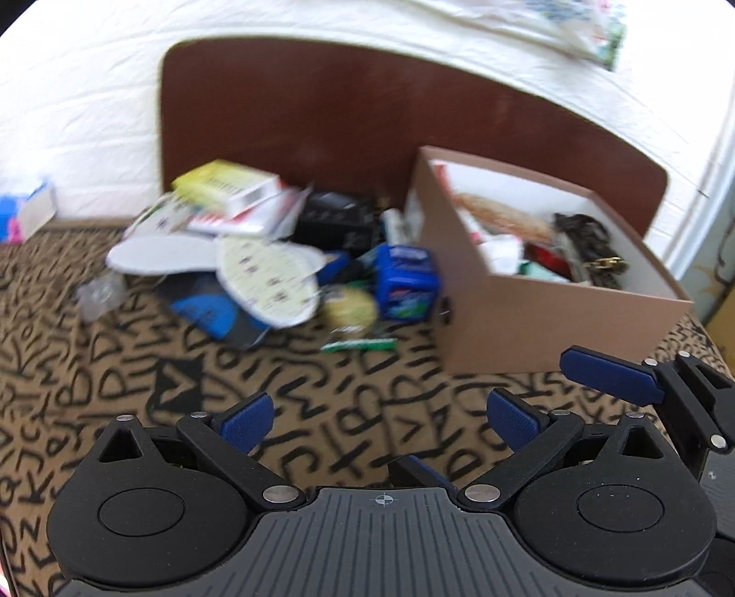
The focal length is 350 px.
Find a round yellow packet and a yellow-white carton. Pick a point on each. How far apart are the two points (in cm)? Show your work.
Round yellow packet: at (349, 308), depth ~ 30.9 cm
Yellow-white carton: at (228, 188), depth ~ 31.2 cm
Offset in the image plane ~ 17.8 cm
Depth offset = 31.2 - 30.9 = 0.3 cm
Total distance = sqrt(offset in the image plane**2 + depth offset**2) = sqrt(17.8**2 + 0.3**2) = 17.8 cm
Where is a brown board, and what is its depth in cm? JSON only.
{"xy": [368, 120], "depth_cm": 38.4}
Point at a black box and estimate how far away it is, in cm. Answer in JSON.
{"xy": [338, 221], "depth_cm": 37.0}
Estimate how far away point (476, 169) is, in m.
0.428
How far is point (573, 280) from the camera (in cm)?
38.2
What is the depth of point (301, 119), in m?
0.372
